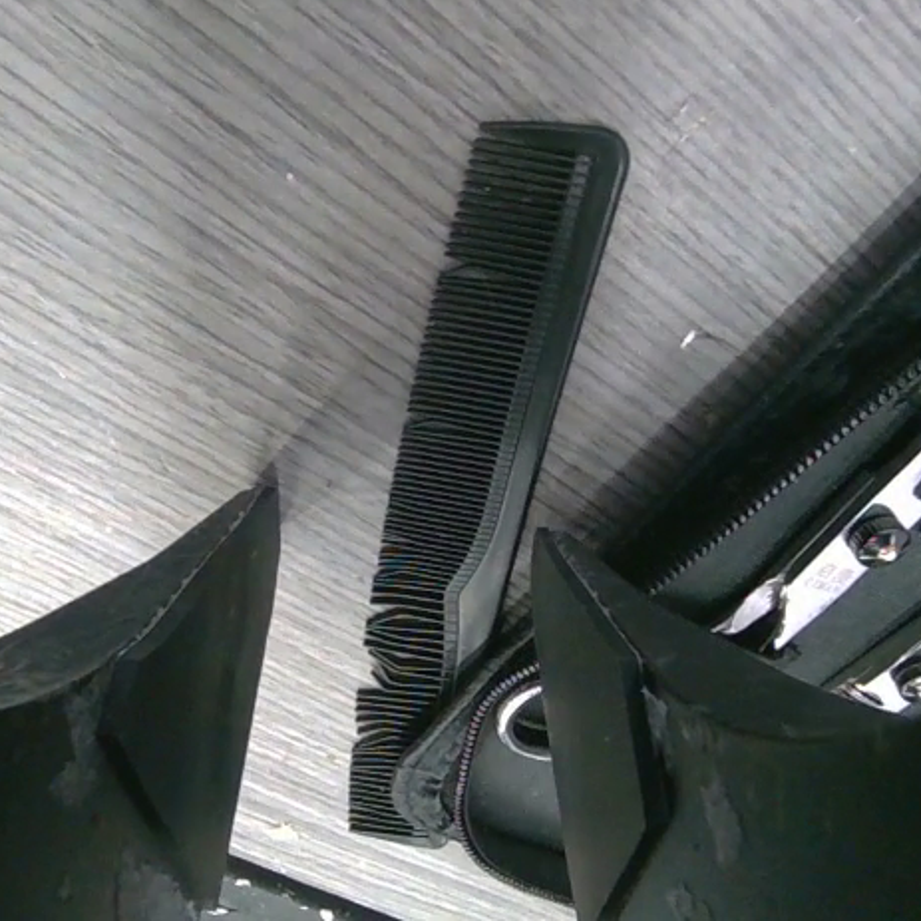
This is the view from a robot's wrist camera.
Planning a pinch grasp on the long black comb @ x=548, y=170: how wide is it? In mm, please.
Around 23 millimeters
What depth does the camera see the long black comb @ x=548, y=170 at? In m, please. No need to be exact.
Around 0.12 meters
